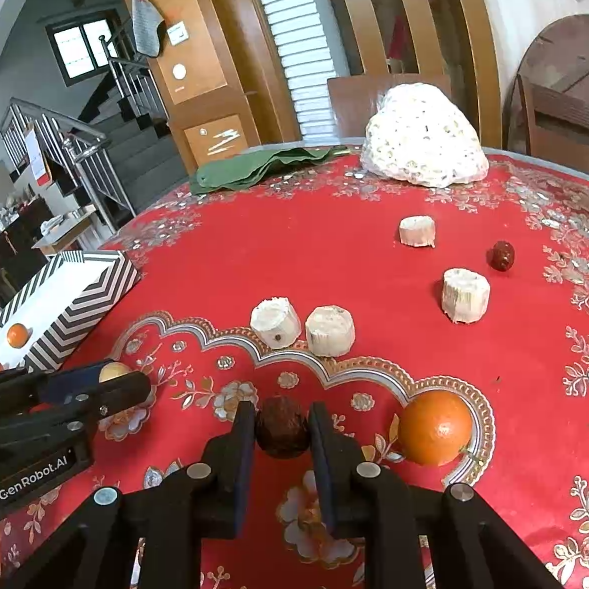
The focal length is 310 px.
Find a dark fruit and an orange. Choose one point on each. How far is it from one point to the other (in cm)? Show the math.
Dark fruit: pixel (282, 427), depth ≈ 10.9 cm
Orange: pixel (436, 435), depth ≈ 10.4 cm
Difference in the image plane ≈ 6.0 cm
Depth difference = 10.9 - 10.4 = 0.5 cm
Straight-line distance = sqrt(difference in the image plane^2 + depth difference^2) = sqrt(6.0^2 + 0.5^2) = 6.0 cm
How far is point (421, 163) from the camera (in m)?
0.273
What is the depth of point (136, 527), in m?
0.062
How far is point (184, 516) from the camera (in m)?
0.061
